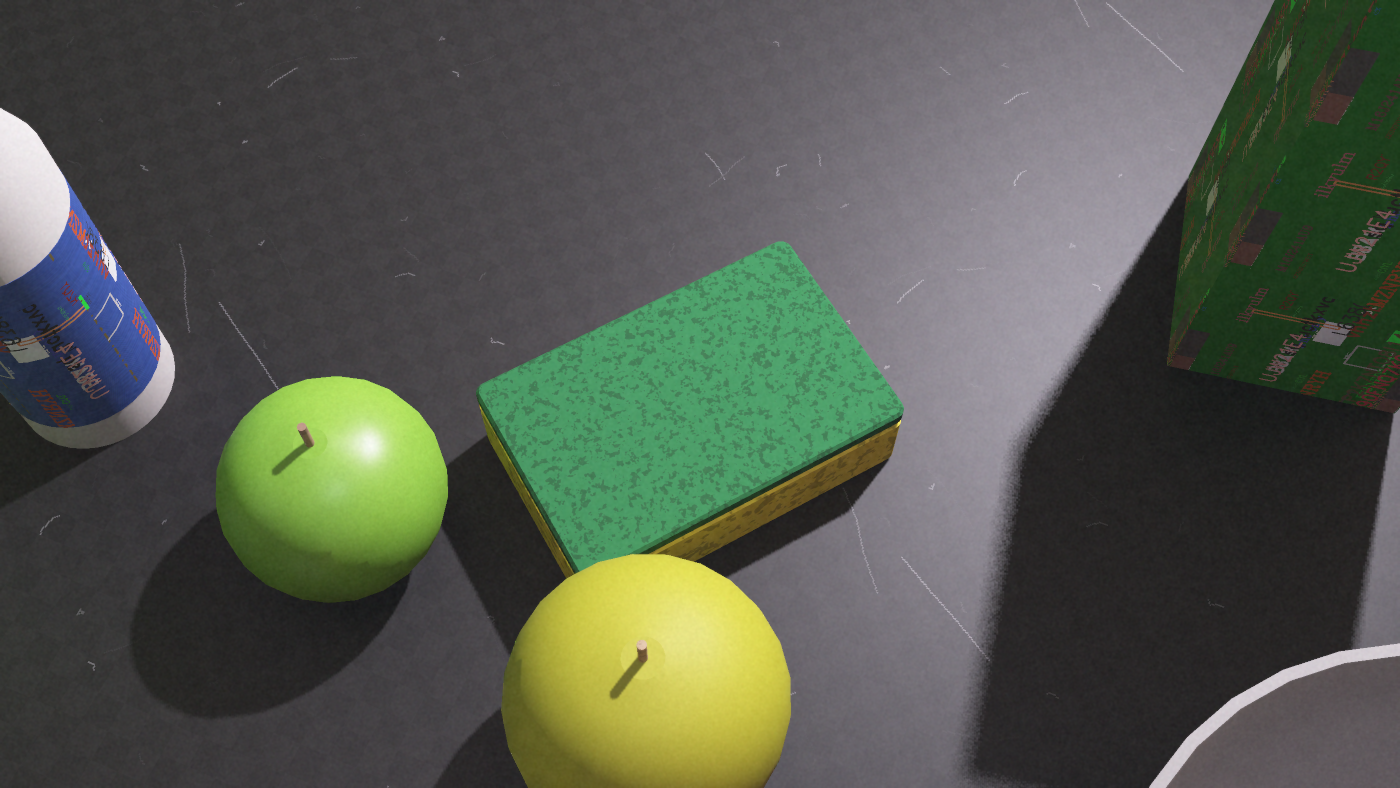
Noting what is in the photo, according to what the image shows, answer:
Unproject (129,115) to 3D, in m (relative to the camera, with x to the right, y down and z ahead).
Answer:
(-0.204, -0.100, 0.537)

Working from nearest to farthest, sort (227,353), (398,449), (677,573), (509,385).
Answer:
(677,573) → (398,449) → (509,385) → (227,353)

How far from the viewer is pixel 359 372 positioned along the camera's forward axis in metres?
0.49

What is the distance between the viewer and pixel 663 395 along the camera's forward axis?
449mm

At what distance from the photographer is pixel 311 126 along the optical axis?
535 millimetres

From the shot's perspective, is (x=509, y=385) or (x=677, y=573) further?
(x=509, y=385)

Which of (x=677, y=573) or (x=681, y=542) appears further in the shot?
(x=681, y=542)

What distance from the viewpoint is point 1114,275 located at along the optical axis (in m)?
0.51

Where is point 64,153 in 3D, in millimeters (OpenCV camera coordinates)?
(-224, -85, 529)

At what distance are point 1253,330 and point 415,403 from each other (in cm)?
26.3

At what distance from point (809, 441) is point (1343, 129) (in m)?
0.17

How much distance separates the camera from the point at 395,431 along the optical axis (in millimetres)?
420

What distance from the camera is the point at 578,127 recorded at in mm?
535

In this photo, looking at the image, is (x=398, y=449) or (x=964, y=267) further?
(x=964, y=267)

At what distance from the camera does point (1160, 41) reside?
0.55 m

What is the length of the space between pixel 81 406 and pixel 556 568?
15.1cm

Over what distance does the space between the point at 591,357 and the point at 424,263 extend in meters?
0.09

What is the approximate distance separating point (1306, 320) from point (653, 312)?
19.6cm

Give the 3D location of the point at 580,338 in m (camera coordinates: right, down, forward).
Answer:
(-0.036, -0.017, 0.458)

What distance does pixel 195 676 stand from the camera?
0.44 m

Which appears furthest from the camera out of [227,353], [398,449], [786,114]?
[786,114]

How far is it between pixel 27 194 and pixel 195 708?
154 mm

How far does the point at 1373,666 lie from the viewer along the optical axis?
371 mm
